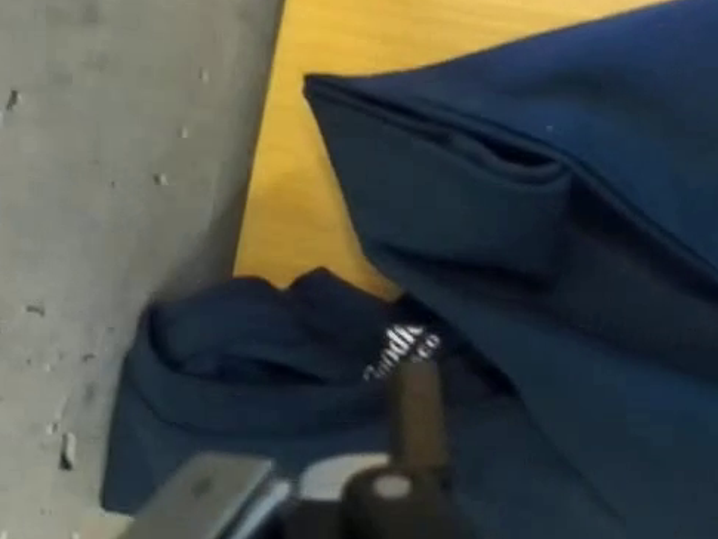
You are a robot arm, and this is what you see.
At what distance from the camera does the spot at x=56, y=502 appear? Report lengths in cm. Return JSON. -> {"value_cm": 27.7}
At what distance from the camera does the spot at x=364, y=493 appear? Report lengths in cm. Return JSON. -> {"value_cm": 12.0}
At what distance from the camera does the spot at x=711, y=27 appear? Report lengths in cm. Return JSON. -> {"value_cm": 24.2}
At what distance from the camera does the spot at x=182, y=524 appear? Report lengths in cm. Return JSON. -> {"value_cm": 11.4}
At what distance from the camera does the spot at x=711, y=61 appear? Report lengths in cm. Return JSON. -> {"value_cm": 24.1}
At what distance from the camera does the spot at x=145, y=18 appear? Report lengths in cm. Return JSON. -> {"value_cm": 26.1}
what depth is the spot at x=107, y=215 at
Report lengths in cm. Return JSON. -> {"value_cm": 26.5}
